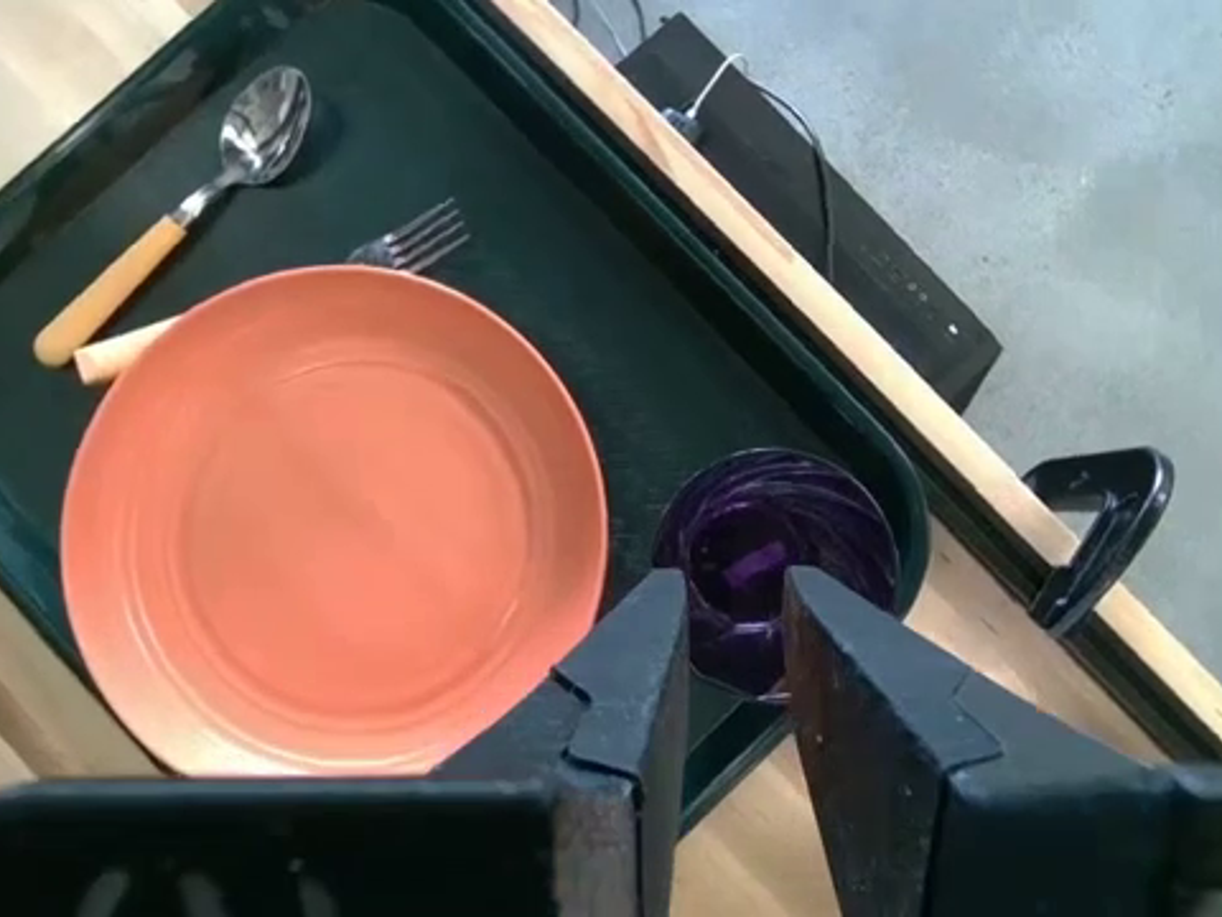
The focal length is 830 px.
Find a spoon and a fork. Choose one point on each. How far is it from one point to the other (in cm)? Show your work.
Spoon: pixel (268, 118), depth: about 40.9 cm
Fork: pixel (408, 250), depth: about 41.8 cm
Gap across the image: about 9.4 cm
Depth gap = 41.8 - 40.9 = 0.9 cm
Distance = sqrt(gap across the image^2 + depth gap^2) = sqrt(9.4^2 + 0.9^2) = 9.4 cm
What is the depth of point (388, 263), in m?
0.417
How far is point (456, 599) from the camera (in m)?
0.399
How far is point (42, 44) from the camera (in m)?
0.430
